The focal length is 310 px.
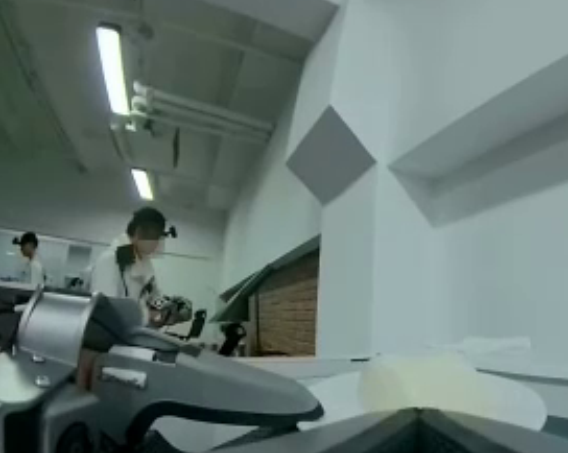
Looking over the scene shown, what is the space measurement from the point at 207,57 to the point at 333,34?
2.274 meters

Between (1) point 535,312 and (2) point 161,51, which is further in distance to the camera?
(2) point 161,51

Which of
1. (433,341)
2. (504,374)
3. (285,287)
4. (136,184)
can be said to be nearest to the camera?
(504,374)

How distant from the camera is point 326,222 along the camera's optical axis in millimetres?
1155

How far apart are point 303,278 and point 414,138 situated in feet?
4.976

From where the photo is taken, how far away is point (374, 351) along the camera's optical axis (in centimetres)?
70.1

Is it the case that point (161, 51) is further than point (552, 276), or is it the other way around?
point (161, 51)

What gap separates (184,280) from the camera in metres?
5.251

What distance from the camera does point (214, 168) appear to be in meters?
4.785

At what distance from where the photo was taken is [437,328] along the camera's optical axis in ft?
2.418

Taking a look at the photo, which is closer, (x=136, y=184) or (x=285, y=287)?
(x=285, y=287)

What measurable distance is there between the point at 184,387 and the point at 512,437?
13.2cm

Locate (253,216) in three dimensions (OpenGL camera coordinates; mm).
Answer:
(-300, 103, -3340)

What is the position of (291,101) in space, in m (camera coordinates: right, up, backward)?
(0.020, 1.096, -2.828)

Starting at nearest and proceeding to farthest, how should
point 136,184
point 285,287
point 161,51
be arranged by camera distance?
point 285,287 → point 161,51 → point 136,184

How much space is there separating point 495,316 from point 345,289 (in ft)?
1.452

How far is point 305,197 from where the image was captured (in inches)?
69.09

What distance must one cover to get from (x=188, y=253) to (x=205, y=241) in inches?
12.93

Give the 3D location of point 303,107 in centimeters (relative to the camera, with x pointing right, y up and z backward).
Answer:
(5.3, 42.1, -113.5)

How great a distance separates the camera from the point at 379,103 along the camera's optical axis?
89.7 cm

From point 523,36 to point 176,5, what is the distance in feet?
8.955

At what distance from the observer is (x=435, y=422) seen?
81 mm

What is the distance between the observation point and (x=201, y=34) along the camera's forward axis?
263.2 cm
